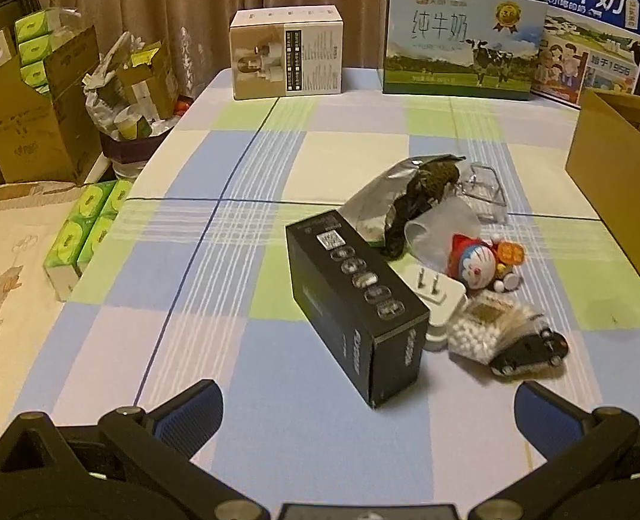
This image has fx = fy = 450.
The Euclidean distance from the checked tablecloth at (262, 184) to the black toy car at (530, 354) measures 35.4 cm.
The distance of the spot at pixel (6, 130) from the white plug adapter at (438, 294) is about 123.1 cm.
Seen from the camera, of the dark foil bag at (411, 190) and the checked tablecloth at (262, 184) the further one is the checked tablecloth.
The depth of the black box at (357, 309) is 27.2 cm.
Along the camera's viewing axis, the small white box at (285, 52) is 66.0 cm out.
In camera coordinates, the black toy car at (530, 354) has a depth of 30.6 cm.
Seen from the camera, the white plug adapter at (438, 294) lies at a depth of 34.3 cm.
